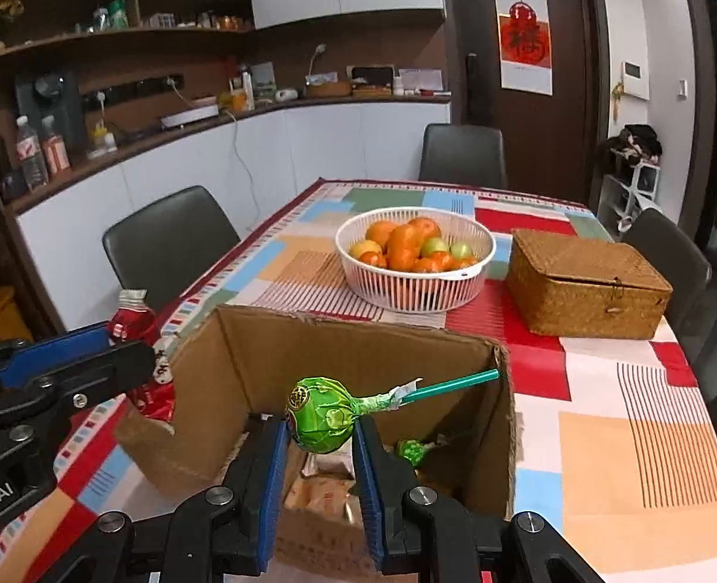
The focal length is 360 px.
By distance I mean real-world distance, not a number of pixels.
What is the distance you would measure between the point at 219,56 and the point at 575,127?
7.275 ft

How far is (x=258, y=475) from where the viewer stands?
0.081m

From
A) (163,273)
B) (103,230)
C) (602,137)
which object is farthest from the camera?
(602,137)

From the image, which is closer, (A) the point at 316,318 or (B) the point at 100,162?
(A) the point at 316,318

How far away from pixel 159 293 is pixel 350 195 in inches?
22.83

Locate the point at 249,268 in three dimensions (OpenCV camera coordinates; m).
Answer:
(-0.202, -0.045, 0.653)

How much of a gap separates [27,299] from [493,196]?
55.50 inches

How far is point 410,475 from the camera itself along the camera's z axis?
86mm

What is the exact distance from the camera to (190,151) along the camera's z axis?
118.5cm

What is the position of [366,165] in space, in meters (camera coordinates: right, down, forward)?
(0.052, -0.690, 1.899)

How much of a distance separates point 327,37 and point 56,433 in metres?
2.309

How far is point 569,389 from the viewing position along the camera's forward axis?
378 mm

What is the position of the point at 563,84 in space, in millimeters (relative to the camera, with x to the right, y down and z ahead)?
(1293, -1303, 1714)

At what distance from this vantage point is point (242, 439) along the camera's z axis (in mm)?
327

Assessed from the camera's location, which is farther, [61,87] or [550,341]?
[61,87]

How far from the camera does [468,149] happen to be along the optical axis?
1.497 m

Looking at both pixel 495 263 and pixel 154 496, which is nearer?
pixel 154 496

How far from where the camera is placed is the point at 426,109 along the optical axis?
1664mm

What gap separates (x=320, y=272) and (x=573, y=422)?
46.1 centimetres

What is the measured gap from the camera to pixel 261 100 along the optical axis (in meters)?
1.846

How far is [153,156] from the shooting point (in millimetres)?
1019

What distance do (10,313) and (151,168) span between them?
2.137ft

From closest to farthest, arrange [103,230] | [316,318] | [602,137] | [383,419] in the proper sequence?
[316,318] < [383,419] < [103,230] < [602,137]
